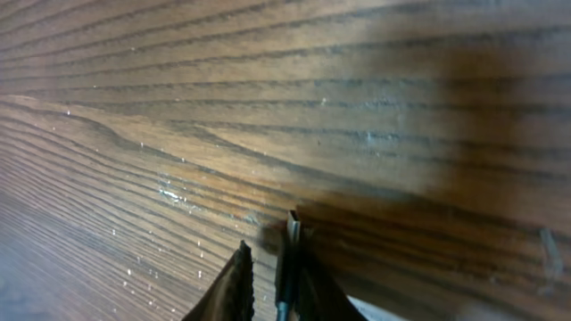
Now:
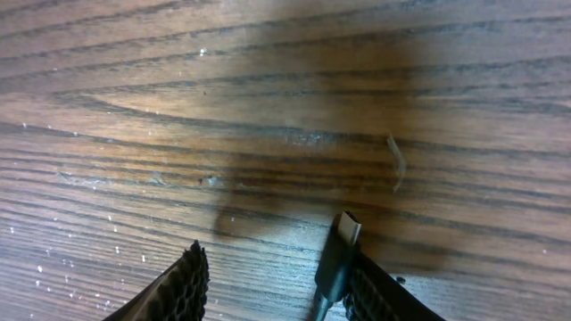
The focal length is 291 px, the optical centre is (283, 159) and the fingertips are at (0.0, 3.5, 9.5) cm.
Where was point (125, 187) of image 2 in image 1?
[219, 218]
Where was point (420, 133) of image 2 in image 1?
out of view
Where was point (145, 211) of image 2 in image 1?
[234, 245]
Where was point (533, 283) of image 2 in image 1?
out of view
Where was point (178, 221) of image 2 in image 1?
[265, 263]
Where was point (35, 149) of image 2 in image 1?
[146, 167]
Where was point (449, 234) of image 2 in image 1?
out of view
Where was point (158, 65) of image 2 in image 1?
[274, 108]
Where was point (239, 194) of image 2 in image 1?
[337, 252]
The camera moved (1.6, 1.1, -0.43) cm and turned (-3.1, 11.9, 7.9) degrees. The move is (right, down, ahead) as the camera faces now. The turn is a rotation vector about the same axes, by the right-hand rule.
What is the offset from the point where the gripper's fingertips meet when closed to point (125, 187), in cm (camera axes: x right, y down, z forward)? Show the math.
Same point in image 1: (219, 218)
Lens distortion: small
Corrected for the turn = (219, 218) rotated by (3.1, -11.9, -7.9) degrees = (161, 218)
Disparity in x = 161 - 125 = 36 px
Pixels from centre = 161 - 283 = -122 px
Depth = (focal length * move right - pixels from centre * move ahead) / disparity = (291 * 1.6 - (-122) * (-0.43)) / 36 = (465.6 - 52.46) / 36 = 413.14 / 36 = 11.5 cm
Right of the camera = (x - centre x) * depth / focal length = (125 - 283) * 11.5 / 291 = -6.2 cm
Down from the camera = (y - centre y) * depth / focal length = (187 - 159) * 11.5 / 291 = 1.1 cm
Offset = (right, down, depth) - fingertips = (-6.2, 1.1, 11.5) - (0.0, 3.5, 9.5) = (-6.2, -2.4, 2.0) cm
If I closed now, would that point be between the fingertips? no
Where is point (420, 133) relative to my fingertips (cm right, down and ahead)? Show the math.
Same point in image 1: out of view, so can't triangulate
Estimated depth ≈ 7.9 cm
Right of the camera = (x - centre x) * depth / focal length = (420 - 283) * 7.9 / 291 = 3.7 cm
Down from the camera = (y - centre y) * depth / focal length = (133 - 159) * 7.9 / 291 = -0.7 cm
Offset = (right, down, depth) - fingertips = (3.7, -0.7, 7.9) - (0.0, 3.5, 9.5) = (3.7, -4.2, -1.6) cm
If I closed now, would that point be between the fingertips? no
